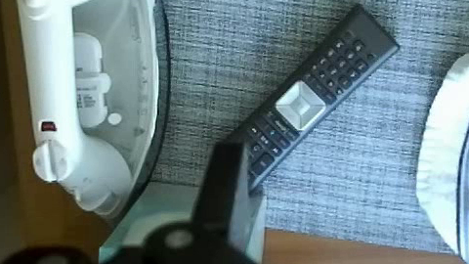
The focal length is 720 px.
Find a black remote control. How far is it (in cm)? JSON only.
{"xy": [356, 48], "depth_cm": 59.9}
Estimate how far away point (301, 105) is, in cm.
61.4
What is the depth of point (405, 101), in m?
0.629
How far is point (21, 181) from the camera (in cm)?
68.8
